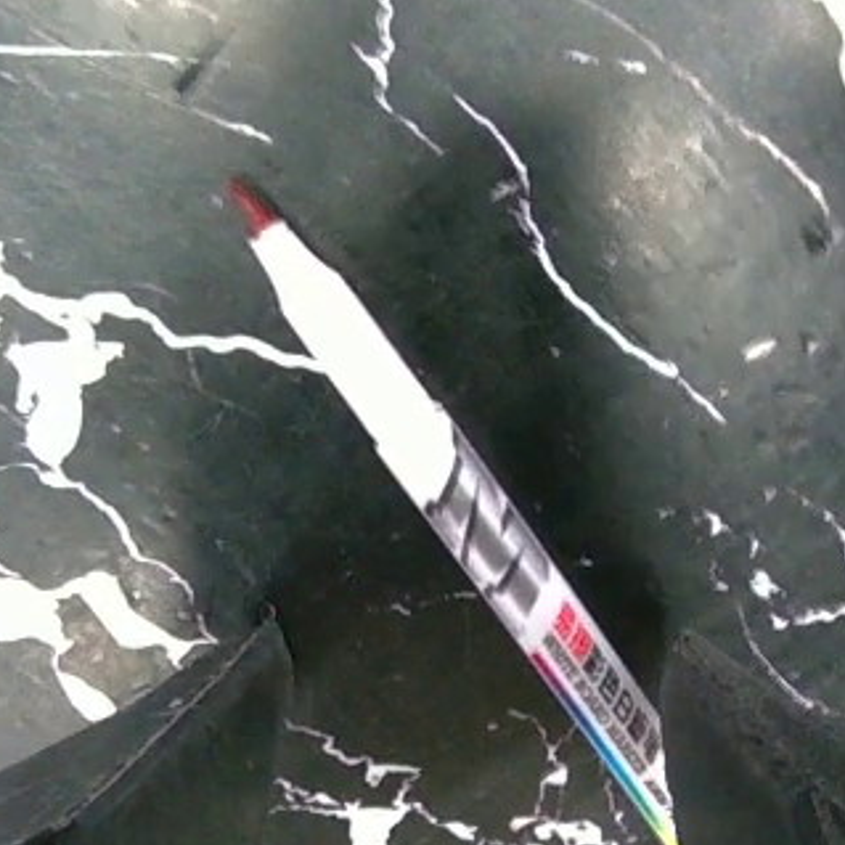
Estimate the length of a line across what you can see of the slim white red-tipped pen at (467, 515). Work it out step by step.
Actual size ≈ 1.0 cm
Edge pixels: (438, 536), (503, 489)
Size in the image = √((503 − 438)² + (536 − 489)²) = 80 px
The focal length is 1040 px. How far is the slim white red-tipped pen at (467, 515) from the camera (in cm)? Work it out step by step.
Depth = focal length × actual size ÷ size in the image = 1040 × 1.0 ÷ 80 = 13.0 cm
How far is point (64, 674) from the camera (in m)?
0.148
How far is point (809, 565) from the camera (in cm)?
15.1
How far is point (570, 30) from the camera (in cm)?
11.7
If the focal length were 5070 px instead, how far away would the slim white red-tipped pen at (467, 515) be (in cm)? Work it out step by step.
Depth = focal length × actual size ÷ size in the image = 5070 × 1.0 ÷ 80 = 63.4 cm
